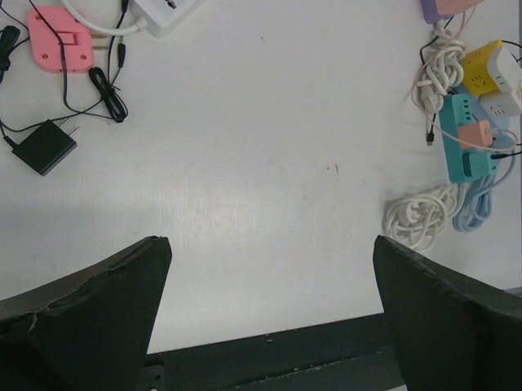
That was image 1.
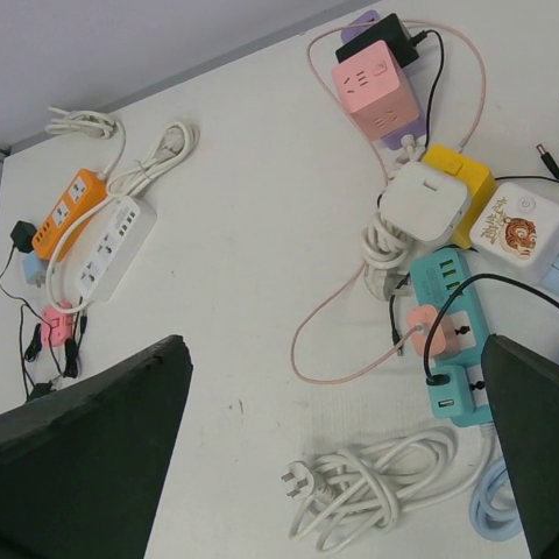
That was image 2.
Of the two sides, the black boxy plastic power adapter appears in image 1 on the left.
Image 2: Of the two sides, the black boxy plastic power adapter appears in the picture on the right.
